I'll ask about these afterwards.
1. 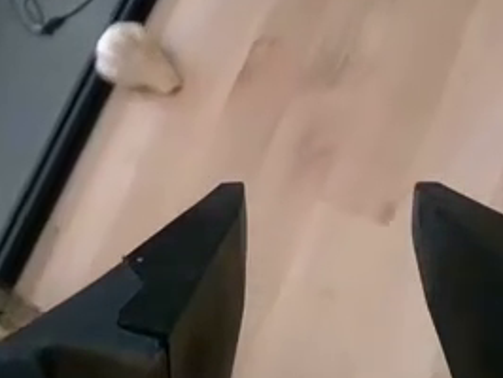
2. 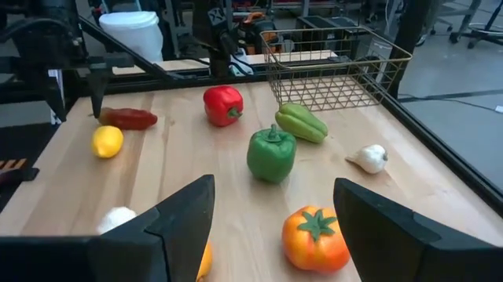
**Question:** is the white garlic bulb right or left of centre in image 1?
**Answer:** left

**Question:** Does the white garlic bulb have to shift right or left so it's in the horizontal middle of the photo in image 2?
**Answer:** left

